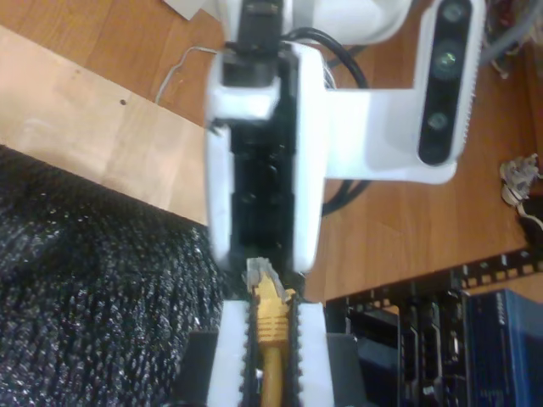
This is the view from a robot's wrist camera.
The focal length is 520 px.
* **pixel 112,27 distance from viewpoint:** 188.2 centimetres
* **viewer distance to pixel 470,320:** 51.5 centimetres
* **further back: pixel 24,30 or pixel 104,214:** pixel 24,30
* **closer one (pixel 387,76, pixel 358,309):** pixel 358,309
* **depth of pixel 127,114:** 67.8 centimetres
